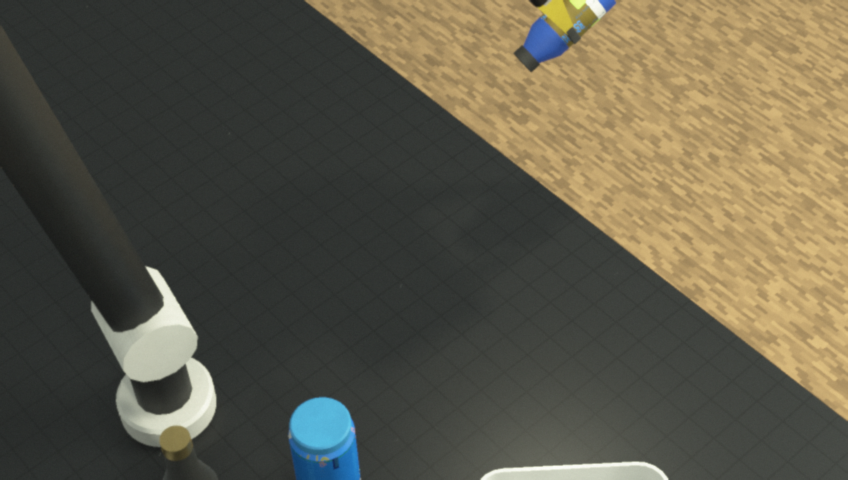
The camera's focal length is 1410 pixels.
- If I'm looking through this camera, how far away is the bottle @ 554,37?
- ~1.54 m
- how far away is the point at 161,326 from the camera in this shot
- ~1.48 m
- Between the jar @ 323,441 and the point at 653,272, what's closest to the camera?
- The jar @ 323,441
- What's the camera depth reading for the point at 514,477?
- ~1.56 m
- Looking at this photo, what's the depth of the point at 550,478?
- ~1.57 m
- Guess how far the point at 783,122 is from the lens.
- ~3.13 m
- Roughly how far is the point at 161,326 from the point at 514,477 in the actual scene?
- ~0.42 m
- how far away is the point at 356,457 from the camera in this shot
- ~1.52 m
